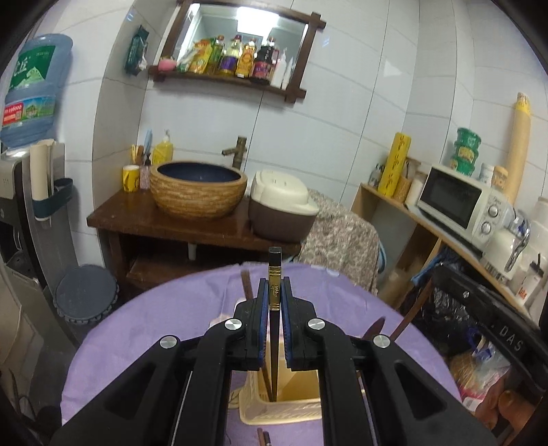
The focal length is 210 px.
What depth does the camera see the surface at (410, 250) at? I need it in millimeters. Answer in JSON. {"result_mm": 981}
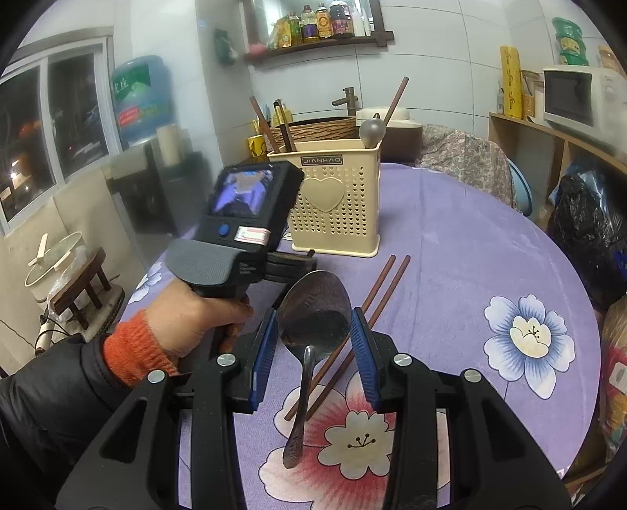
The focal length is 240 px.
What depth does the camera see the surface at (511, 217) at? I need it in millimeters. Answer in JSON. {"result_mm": 361}
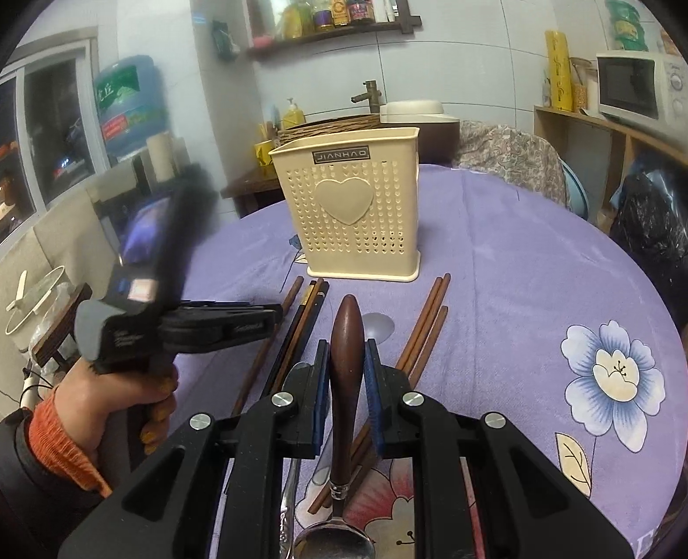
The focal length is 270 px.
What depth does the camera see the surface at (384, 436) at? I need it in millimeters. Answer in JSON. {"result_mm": 66}
